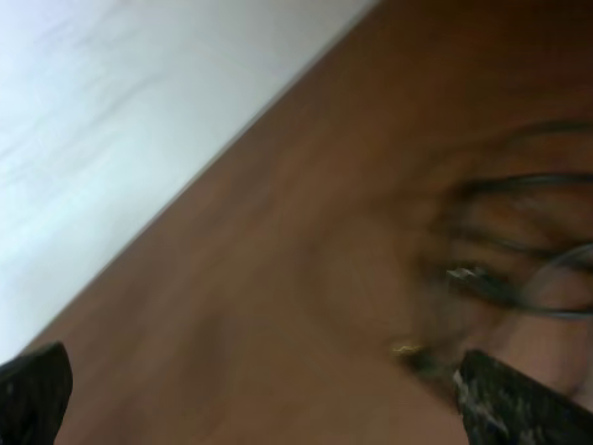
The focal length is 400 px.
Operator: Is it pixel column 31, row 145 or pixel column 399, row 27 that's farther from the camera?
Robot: pixel column 399, row 27
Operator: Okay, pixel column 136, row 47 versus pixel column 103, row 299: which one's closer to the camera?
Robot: pixel column 136, row 47
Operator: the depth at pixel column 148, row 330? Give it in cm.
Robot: 41.1
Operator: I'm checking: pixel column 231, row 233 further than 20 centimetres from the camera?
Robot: Yes
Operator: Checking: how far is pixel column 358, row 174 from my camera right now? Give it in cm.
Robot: 40.2
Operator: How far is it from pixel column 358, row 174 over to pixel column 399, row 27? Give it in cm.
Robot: 19.2
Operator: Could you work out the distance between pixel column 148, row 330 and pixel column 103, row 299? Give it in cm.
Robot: 8.2
